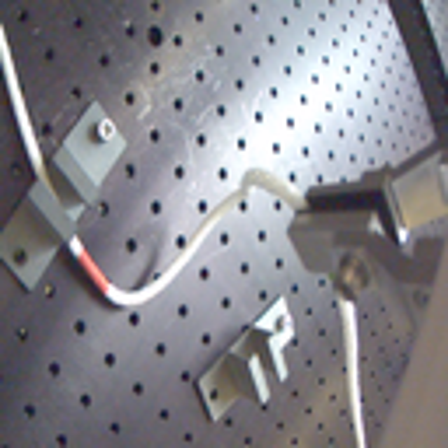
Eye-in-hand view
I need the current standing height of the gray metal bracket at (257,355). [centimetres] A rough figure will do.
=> 3 centimeters.
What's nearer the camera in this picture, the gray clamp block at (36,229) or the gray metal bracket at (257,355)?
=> The gray clamp block.
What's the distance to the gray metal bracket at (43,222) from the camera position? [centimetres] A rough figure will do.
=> 18 centimeters.
